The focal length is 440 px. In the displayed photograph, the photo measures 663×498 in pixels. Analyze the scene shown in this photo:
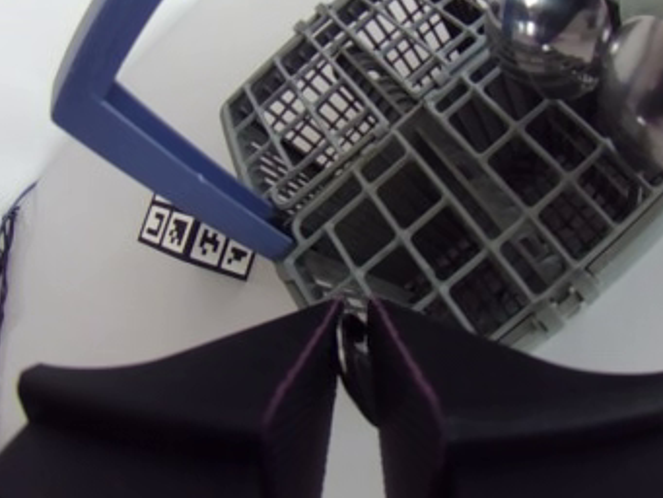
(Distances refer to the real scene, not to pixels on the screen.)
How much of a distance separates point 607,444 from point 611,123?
0.243 feet

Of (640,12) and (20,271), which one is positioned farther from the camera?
(20,271)

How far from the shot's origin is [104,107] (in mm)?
74

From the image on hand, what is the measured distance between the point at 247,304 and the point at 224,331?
2.9cm

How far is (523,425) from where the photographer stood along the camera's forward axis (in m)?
0.04

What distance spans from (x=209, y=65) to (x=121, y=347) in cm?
29.3

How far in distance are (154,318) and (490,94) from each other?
0.33m

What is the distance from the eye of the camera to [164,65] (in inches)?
18.60

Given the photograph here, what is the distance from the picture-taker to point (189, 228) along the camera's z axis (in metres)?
0.26

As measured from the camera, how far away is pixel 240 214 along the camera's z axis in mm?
119

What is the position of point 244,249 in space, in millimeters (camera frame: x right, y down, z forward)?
(-60, 1, 300)

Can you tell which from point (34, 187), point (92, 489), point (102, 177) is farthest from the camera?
point (34, 187)

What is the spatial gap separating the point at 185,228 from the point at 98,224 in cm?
25.2

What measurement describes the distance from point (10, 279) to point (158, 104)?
425 millimetres

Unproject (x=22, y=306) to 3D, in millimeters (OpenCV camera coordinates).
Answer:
(-456, 98, 533)

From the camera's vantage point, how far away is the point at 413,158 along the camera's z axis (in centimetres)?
12.4

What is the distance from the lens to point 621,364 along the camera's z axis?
0.574ft

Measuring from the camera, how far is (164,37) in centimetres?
50.1

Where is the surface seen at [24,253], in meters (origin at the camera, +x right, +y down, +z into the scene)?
(-0.483, 0.023, 0.573)

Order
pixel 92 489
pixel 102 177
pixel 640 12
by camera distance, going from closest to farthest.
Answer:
pixel 92 489, pixel 640 12, pixel 102 177

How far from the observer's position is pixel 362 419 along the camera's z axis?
23.8 cm

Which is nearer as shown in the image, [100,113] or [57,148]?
[100,113]

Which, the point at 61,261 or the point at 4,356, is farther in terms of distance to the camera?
the point at 4,356
